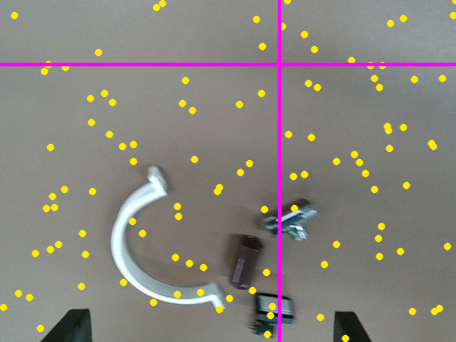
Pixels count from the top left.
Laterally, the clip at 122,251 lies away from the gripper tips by 13 cm left.
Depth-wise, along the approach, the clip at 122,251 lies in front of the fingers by 31 cm.
